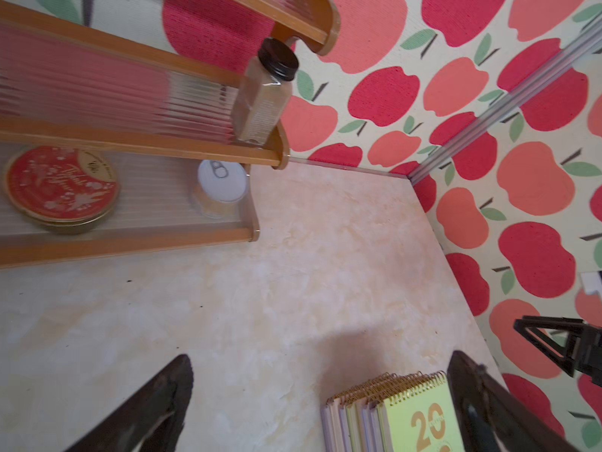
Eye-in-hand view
Query: At what distance from the camera does the spot at (314, 201) appear (cm)? Number only.
Result: 56.3
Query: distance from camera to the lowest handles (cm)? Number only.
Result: can't see any lowest handles
Query: Locate a dark-capped bottle and estimate the distance from the camera (cm).
Result: (265, 94), 26.7 cm
Query: what depth is the spot at (412, 310) at
Give it in cm. Number only.
Result: 56.9
Query: I'd like the distance from the camera to the red-lidded tin. Give it in cm. Number only.
Result: 30.4
